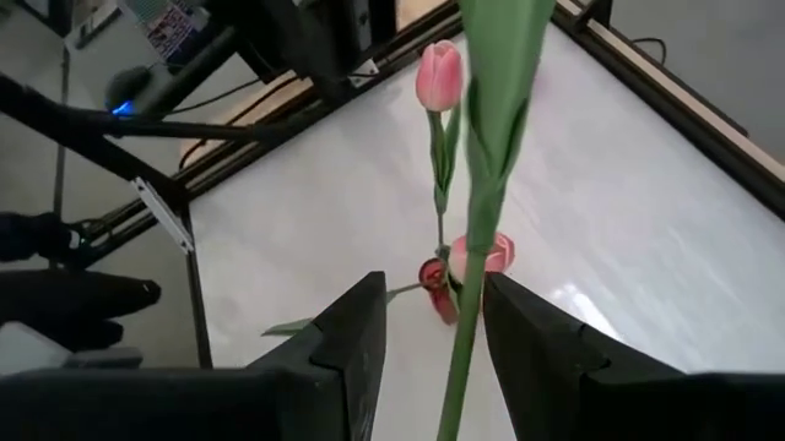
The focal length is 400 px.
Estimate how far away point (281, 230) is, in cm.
65.9
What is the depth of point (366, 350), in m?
0.07
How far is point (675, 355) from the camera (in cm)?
40.7
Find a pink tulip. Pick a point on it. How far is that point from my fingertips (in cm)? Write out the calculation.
Where the fingertips would meet: at (435, 289), depth ≈ 10.9 cm
Pink tulip: at (439, 72), depth ≈ 26.4 cm
Forward = object depth - fingertip depth = 26.4 - 10.9 = 15.5 cm
Right of the fingertips ≈ 1.8 cm
Down from the fingertips ≈ -11.8 cm
Distance = √(forward² + right² + down²) = √(15.5² + 1.8² + (-11.8)²) = 19.6 cm
